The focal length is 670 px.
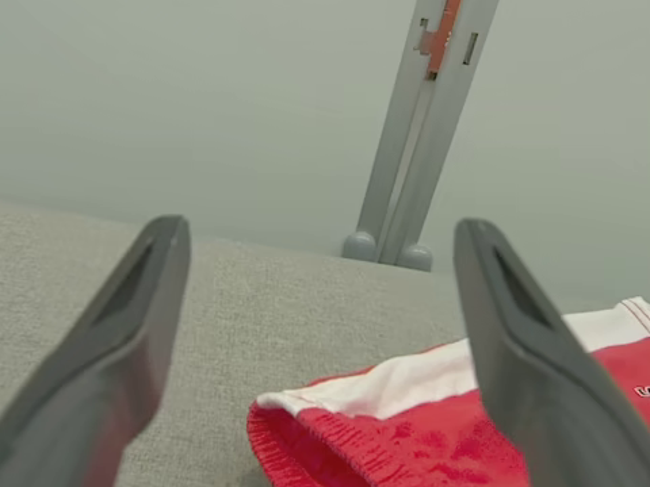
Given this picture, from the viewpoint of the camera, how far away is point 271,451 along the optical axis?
0.256 metres

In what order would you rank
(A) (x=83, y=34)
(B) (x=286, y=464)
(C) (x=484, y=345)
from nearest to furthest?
(C) (x=484, y=345), (B) (x=286, y=464), (A) (x=83, y=34)

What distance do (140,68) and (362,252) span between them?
0.339 meters

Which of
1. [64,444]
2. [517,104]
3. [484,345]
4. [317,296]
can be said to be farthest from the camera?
[517,104]

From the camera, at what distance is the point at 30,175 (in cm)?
74.5

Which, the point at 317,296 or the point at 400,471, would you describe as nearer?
the point at 400,471

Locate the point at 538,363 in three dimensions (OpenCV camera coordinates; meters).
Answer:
(0.025, 0.014, 0.080)

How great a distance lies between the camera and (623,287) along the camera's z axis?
870mm

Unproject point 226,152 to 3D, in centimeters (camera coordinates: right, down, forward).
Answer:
(-11.3, -10.6, 75.3)

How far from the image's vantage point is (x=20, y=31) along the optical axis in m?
0.669

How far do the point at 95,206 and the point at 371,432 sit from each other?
607mm

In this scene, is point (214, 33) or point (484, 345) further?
point (214, 33)

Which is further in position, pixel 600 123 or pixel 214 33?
pixel 600 123

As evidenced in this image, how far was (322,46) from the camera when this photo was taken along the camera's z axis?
706mm

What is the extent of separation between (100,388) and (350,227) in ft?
2.438

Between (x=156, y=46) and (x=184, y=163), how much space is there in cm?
13.6

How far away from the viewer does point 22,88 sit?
69.7cm

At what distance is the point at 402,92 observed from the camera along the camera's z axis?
2.419ft

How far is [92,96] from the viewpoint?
2.324 ft

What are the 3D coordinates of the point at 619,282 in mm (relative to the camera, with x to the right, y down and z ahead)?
(379, 48, 869)

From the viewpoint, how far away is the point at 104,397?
2.94 inches

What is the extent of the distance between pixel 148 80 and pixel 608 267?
2.006 feet

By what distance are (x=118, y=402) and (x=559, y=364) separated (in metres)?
0.052
